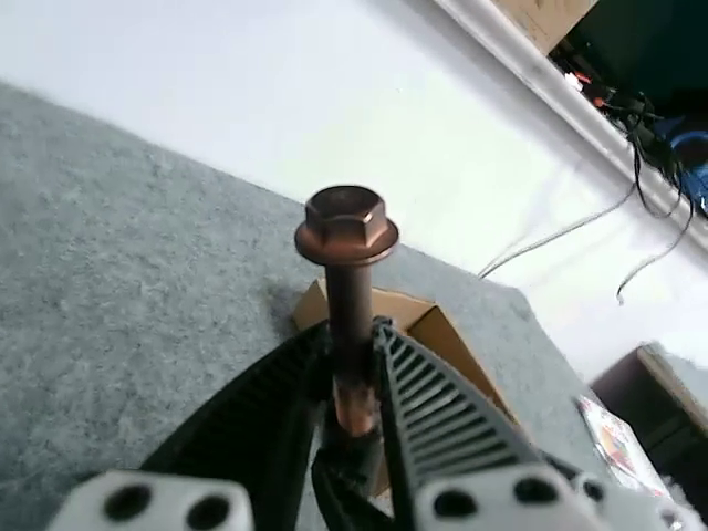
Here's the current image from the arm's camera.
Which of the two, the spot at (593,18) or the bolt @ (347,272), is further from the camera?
spot at (593,18)

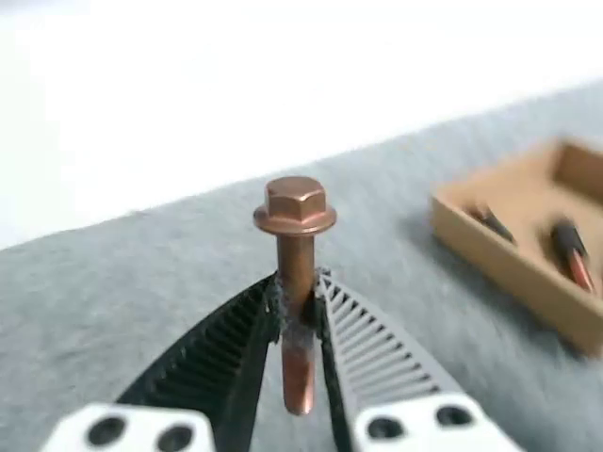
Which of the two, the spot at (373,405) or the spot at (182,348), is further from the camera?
spot at (182,348)

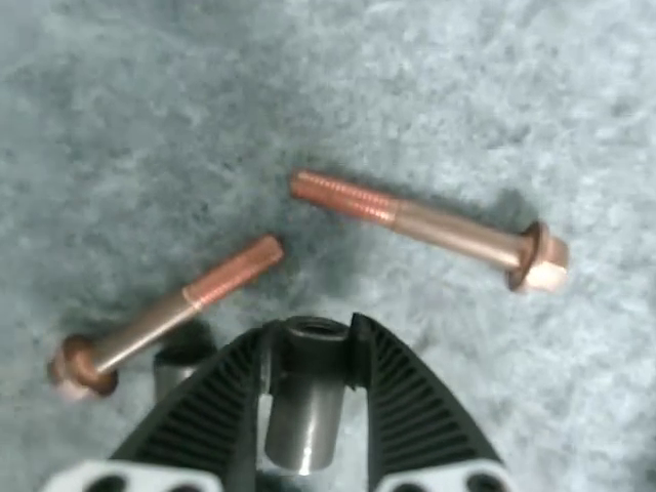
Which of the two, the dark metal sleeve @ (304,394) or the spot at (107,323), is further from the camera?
spot at (107,323)

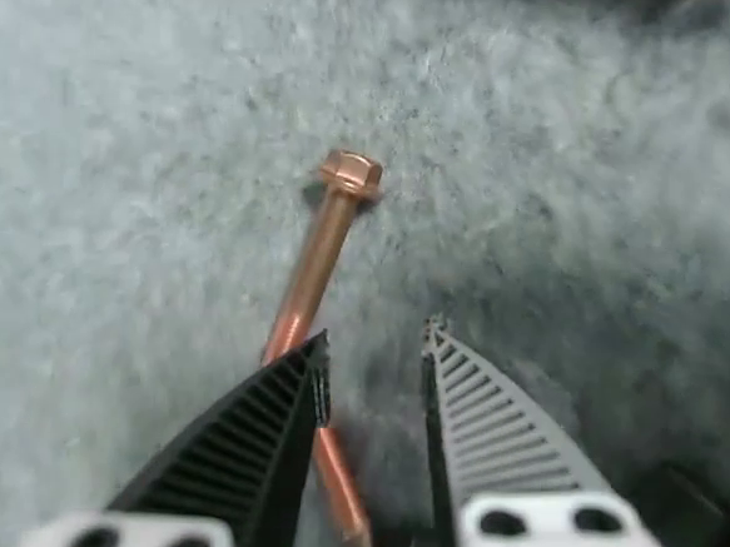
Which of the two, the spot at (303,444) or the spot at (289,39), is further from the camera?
spot at (289,39)

